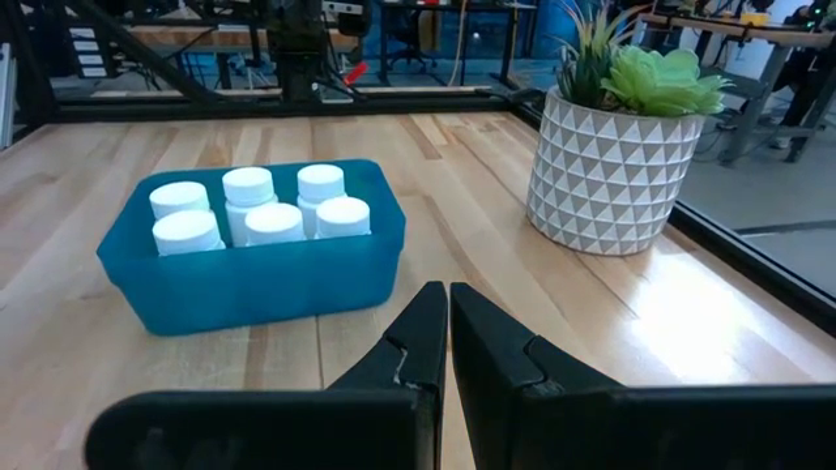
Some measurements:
**If only a small saucer is free to put one down on, which would fit on it less easily, the round cap seen at column 248, row 182 or the plant pot seen at column 614, row 157?**
the plant pot

**Does dragging the round cap seen at column 248, row 182 rightward take it away from the middle of the image?**
no

**If someone assumed the round cap seen at column 248, row 182 was exactly as large as the plant pot seen at column 614, row 157, would they underestimate or overestimate the size of the round cap seen at column 248, row 182?**
overestimate

